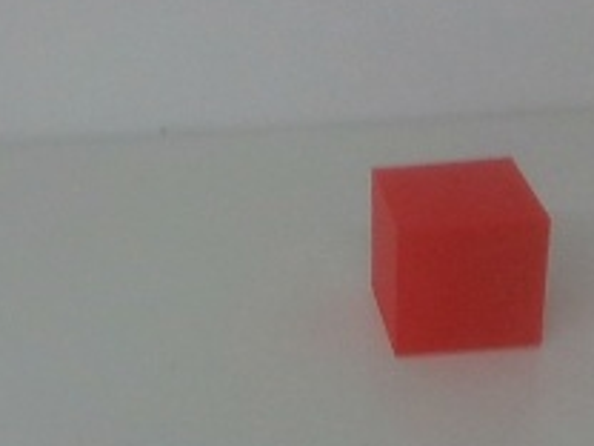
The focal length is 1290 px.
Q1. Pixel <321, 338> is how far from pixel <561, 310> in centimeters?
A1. Close to 8.9 centimeters.

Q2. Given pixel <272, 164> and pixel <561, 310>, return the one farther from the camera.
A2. Pixel <272, 164> sits farther back.

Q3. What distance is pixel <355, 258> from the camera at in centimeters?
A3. About 53.2 centimeters from the camera.

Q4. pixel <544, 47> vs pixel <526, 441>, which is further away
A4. My answer is pixel <544, 47>.

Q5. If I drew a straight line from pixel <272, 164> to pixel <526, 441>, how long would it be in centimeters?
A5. Around 24.9 centimeters, point to point.

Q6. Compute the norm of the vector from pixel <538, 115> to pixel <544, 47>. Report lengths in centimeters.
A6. They're about 3.7 centimeters apart.

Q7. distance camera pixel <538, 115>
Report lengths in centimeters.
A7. 66.6 centimeters from the camera.

